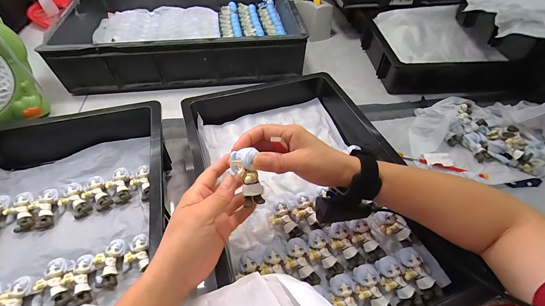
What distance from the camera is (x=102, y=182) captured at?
41.2cm

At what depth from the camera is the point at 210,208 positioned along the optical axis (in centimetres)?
23.4

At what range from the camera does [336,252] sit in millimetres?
354

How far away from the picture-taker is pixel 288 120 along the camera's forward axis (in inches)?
20.11

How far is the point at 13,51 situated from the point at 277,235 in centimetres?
58.5

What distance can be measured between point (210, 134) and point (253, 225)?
201 mm

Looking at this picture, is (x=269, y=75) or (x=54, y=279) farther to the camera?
(x=269, y=75)

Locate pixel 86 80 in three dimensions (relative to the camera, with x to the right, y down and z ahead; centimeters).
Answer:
(-42.2, -16.6, 56.2)

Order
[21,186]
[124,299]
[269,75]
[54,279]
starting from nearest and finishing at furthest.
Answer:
[124,299]
[54,279]
[21,186]
[269,75]

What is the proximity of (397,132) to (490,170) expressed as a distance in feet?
0.55

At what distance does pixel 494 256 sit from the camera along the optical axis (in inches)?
10.63

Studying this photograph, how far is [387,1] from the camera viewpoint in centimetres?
67.3

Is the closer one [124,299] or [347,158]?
[124,299]

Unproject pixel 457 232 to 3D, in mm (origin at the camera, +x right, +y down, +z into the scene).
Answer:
(217, 93, 290)

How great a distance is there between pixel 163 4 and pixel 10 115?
0.51 m

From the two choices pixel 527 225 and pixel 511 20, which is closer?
pixel 527 225

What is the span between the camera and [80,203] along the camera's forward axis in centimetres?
39.4

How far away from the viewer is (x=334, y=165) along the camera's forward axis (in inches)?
10.80

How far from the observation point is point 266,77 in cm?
64.2

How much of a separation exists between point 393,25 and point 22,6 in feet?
3.51

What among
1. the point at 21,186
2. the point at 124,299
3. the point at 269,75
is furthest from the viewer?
the point at 269,75

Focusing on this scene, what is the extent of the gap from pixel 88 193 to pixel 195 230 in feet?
0.96

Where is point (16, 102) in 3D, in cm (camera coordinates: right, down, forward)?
(-50.6, -10.0, 48.8)
